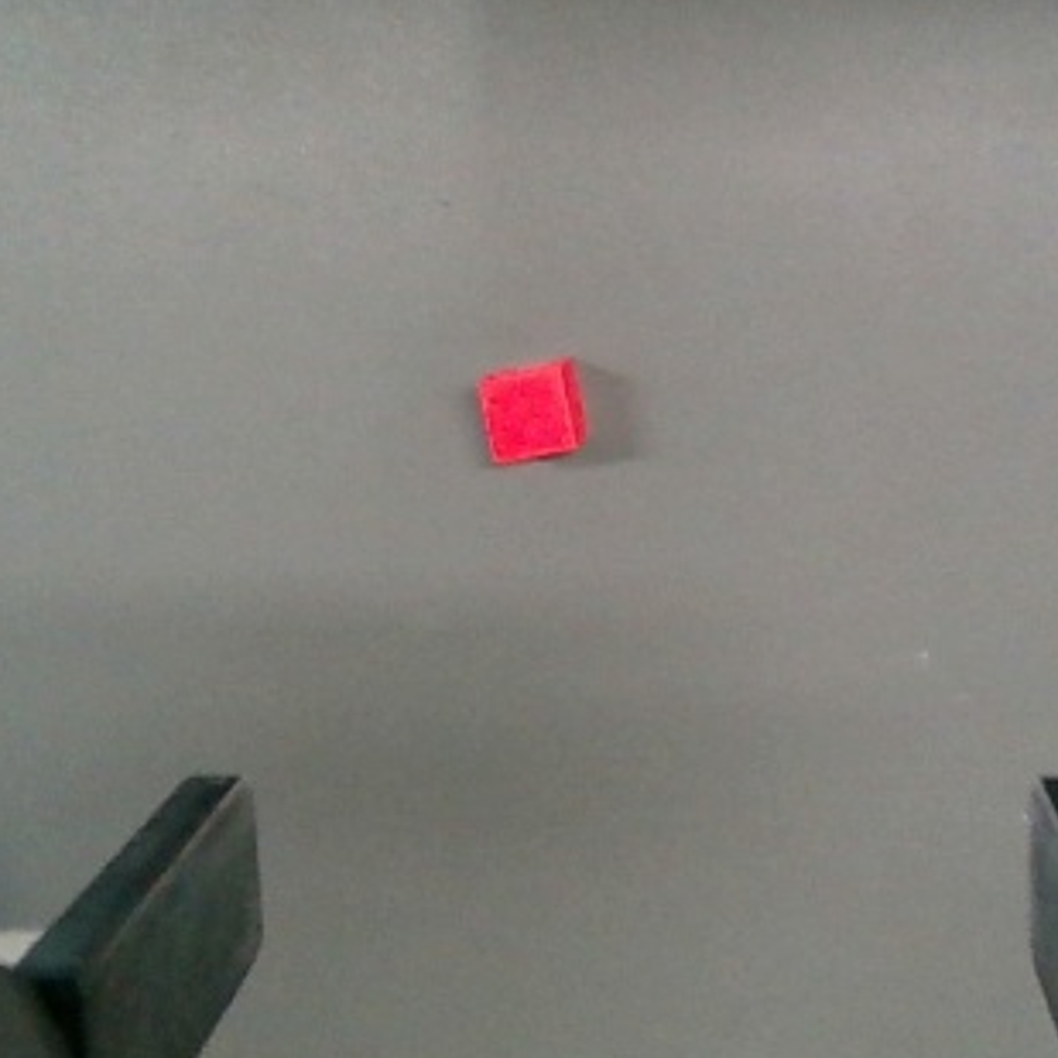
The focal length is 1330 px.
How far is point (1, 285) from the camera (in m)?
0.591
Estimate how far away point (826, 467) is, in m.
0.580
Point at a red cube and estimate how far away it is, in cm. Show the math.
Position in the image: (532, 405)
Edge pixels: (483, 422), (581, 404)
Span in pixels = √((581 - 483)² + (422 - 404)²) = 100 px
Physical span ≈ 4.1 cm
Distance from the camera = focal length × physical span / span in pixels = 1330 × 4.1 / 100 = 54.5 cm
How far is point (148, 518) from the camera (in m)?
0.598
